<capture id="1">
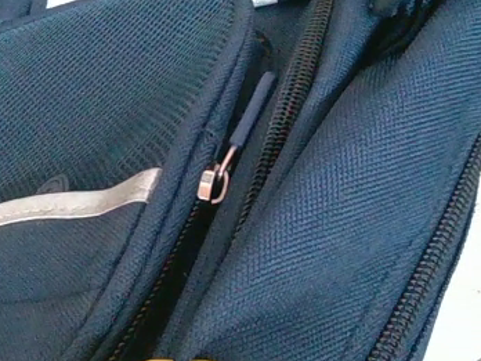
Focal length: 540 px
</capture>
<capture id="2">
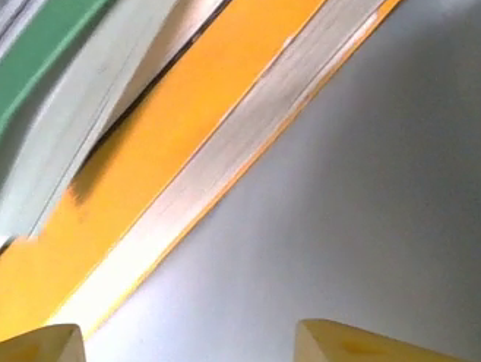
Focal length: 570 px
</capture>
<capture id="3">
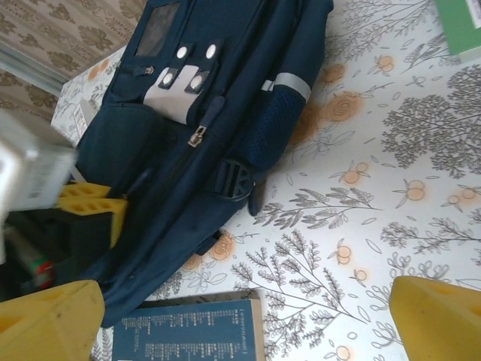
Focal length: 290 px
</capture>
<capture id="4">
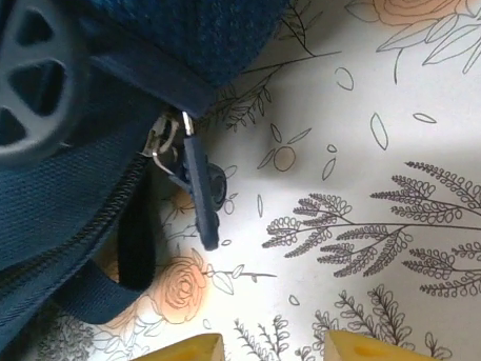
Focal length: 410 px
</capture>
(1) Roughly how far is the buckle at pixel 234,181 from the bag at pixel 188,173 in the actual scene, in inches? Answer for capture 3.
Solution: 1.5 in
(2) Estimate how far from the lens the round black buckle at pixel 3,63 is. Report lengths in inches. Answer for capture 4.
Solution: 2.8 in
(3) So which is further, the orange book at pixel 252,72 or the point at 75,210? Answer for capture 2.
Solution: the point at 75,210
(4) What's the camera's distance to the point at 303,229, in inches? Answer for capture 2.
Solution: 5.2 in
